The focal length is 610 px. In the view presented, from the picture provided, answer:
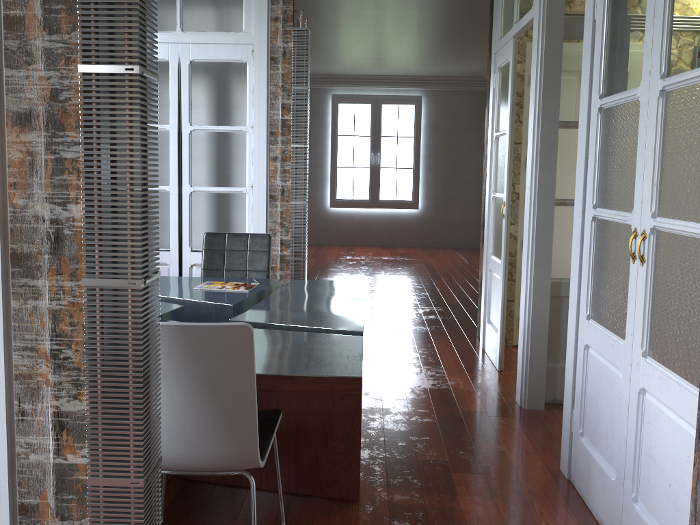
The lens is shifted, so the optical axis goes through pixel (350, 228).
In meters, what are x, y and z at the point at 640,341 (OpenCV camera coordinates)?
(0.95, 0.37, 1.98)

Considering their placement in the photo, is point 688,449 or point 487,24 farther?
point 487,24

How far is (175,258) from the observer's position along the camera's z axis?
14.3 ft

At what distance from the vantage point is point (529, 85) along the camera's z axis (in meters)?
4.47

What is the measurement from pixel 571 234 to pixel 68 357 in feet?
9.45

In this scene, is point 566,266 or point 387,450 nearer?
point 387,450

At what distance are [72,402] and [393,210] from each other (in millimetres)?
9752

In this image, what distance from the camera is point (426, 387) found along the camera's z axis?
146 inches

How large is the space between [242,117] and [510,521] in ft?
11.0

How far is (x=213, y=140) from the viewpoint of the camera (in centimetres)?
462

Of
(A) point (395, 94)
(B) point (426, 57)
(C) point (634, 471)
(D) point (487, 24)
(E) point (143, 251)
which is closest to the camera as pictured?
(E) point (143, 251)

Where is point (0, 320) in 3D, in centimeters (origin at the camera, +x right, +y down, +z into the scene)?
(-69, 18, 120)

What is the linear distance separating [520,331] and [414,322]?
6.36ft

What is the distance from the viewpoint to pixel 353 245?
1091cm

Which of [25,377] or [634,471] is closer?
[25,377]

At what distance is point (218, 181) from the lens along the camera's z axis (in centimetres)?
465

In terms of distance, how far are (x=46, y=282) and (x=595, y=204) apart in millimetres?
2017

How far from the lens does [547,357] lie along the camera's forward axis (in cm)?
349

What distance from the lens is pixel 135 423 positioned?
3.84 ft

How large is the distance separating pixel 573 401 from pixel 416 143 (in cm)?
831

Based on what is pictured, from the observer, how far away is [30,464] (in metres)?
1.21

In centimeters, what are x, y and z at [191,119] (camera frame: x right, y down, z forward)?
(-112, -77, 428)

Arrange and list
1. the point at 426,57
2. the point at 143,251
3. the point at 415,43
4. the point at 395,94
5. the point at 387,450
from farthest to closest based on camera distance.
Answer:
1. the point at 395,94
2. the point at 426,57
3. the point at 415,43
4. the point at 387,450
5. the point at 143,251
